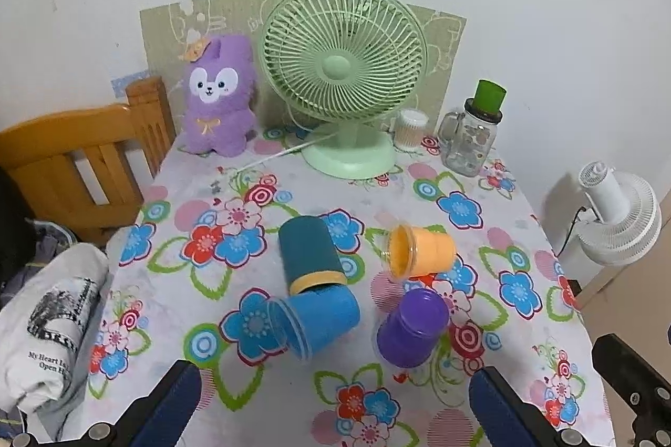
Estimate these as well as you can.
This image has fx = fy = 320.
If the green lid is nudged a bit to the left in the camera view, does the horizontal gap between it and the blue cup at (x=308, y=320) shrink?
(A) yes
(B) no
A
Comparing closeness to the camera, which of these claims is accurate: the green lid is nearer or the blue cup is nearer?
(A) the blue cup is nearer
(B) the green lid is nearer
A
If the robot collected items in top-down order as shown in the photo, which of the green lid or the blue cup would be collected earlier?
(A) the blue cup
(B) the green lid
B
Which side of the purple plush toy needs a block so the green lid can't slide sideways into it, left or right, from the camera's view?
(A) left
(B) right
B
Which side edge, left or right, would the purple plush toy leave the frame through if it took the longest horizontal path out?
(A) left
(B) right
B
